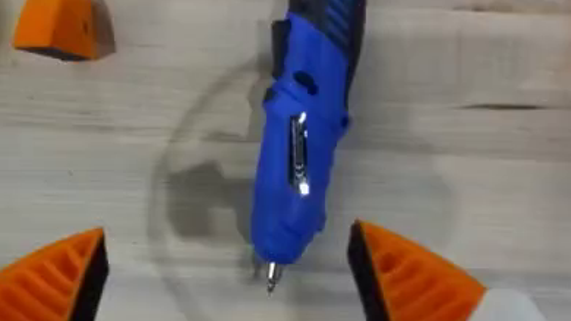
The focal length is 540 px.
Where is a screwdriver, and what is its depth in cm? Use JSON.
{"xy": [306, 106], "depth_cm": 31.8}
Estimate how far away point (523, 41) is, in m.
0.342
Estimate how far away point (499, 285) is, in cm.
37.3
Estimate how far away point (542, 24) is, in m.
0.339
